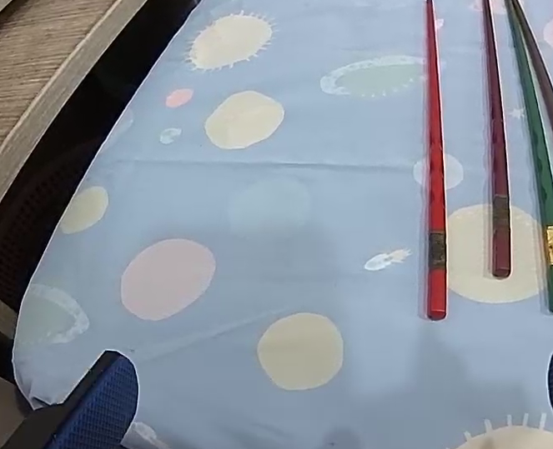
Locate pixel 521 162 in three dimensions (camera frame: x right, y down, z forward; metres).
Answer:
(0.120, -0.030, 0.230)

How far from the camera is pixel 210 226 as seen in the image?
10.20 inches

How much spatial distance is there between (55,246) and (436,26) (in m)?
0.276

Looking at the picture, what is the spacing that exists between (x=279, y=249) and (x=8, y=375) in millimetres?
256

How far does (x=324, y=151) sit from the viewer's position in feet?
0.880

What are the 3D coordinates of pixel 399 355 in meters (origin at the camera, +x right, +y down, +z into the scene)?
(0.047, 0.052, 0.194)

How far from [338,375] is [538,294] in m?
0.089

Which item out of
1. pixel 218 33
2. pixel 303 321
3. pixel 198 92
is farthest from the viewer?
pixel 218 33

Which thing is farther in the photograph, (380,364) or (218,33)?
(218,33)

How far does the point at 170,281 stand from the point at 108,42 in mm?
167

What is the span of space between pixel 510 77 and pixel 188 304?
0.708 ft

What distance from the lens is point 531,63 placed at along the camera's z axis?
0.267 metres

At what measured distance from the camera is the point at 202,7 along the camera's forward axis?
0.401 meters

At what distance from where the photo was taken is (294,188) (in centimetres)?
25.9

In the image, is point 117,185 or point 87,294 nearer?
point 87,294

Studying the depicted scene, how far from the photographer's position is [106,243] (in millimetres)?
271

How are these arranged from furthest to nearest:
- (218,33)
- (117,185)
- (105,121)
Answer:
(105,121)
(218,33)
(117,185)

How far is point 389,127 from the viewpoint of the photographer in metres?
0.267

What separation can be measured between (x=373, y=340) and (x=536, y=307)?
2.70 inches

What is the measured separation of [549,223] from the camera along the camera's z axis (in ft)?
0.665

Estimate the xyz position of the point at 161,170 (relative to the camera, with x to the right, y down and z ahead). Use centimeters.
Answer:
(-6.7, -3.1, 29.3)

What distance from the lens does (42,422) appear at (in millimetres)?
84

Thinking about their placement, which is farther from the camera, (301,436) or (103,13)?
(103,13)
